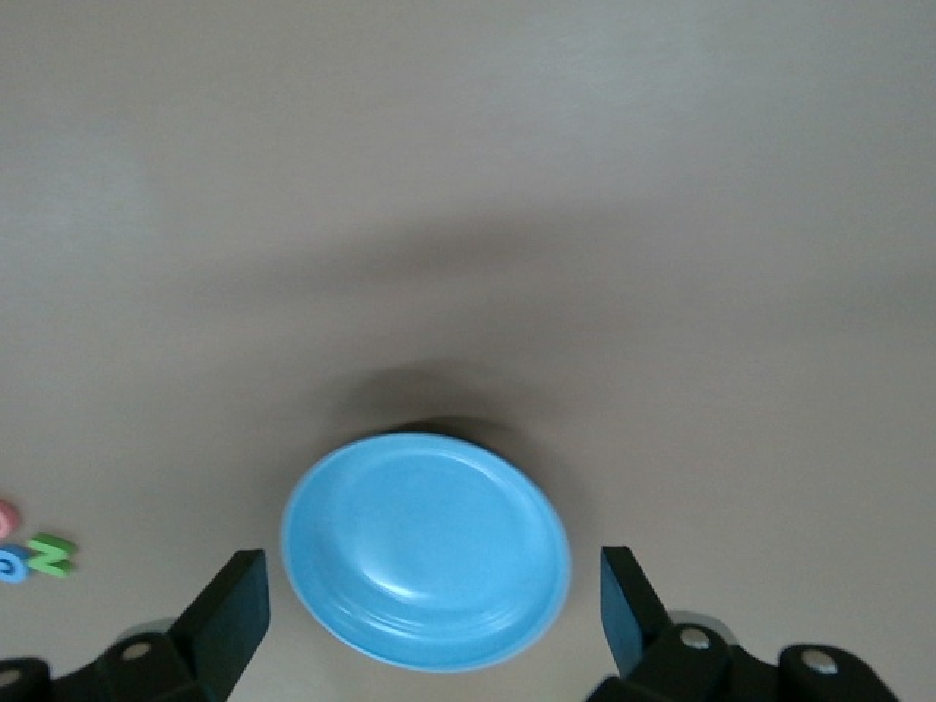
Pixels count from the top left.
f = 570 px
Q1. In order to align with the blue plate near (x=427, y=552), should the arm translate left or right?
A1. With the gripper as reference, the blue plate near (x=427, y=552) sits to the left.

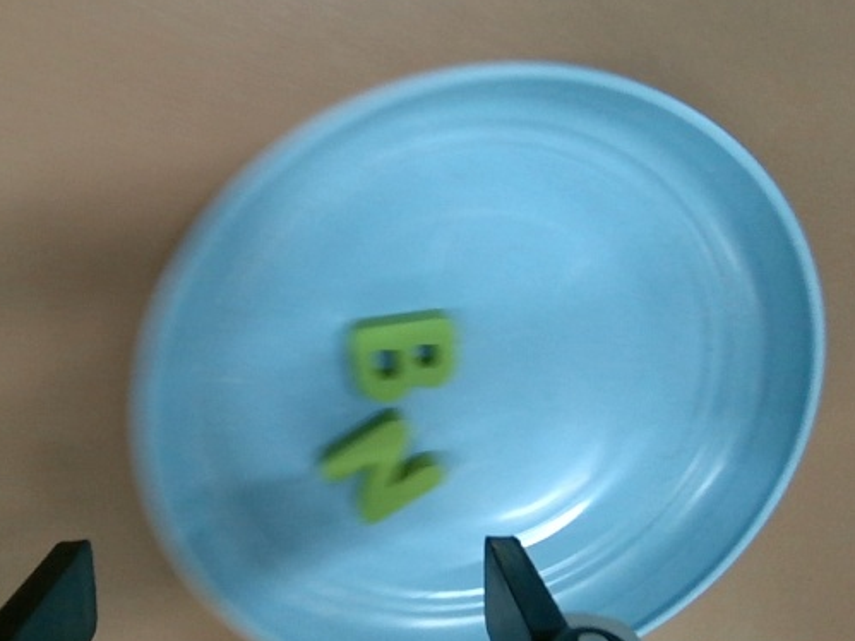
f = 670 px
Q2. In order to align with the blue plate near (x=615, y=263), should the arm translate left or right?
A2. With the gripper as reference, the blue plate near (x=615, y=263) sits to the right.

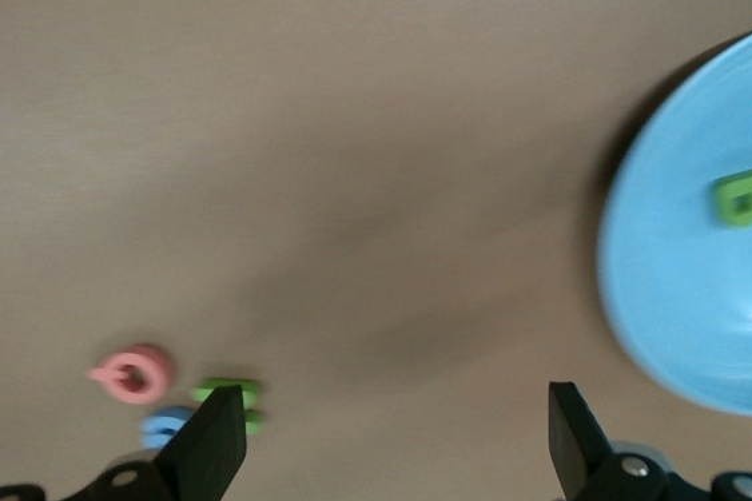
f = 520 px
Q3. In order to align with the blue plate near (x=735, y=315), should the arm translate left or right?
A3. With the gripper as reference, the blue plate near (x=735, y=315) sits to the right.

